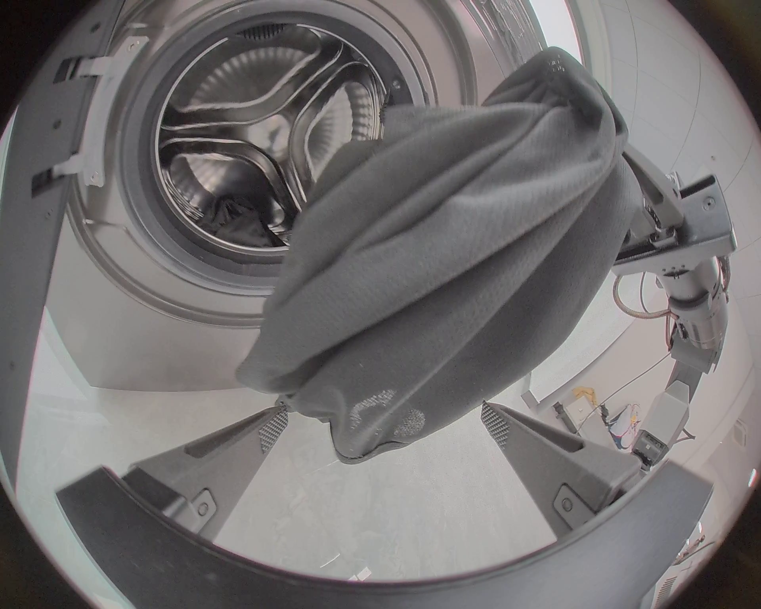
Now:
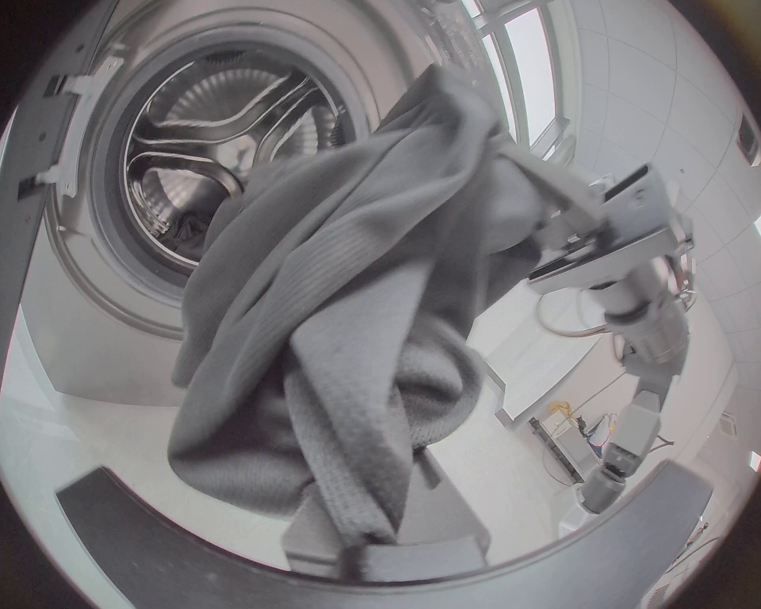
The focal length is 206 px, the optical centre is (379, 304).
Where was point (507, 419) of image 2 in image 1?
[533, 401]
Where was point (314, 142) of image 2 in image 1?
[346, 120]
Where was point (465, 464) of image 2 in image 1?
[492, 444]
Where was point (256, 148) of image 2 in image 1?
[290, 126]
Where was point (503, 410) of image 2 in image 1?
[530, 392]
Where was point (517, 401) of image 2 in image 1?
[544, 384]
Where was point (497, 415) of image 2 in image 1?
[523, 397]
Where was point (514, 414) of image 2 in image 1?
[540, 397]
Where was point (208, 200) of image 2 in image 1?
[241, 182]
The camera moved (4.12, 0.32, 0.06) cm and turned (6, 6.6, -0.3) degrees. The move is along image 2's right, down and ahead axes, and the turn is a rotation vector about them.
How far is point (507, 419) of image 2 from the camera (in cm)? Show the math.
In image 1: (533, 401)
Lens distortion: too large to triangulate
Depth ≈ 137.4 cm
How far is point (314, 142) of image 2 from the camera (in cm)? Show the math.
In image 1: (346, 120)
Lens distortion: too large to triangulate
Depth ≈ 40.1 cm
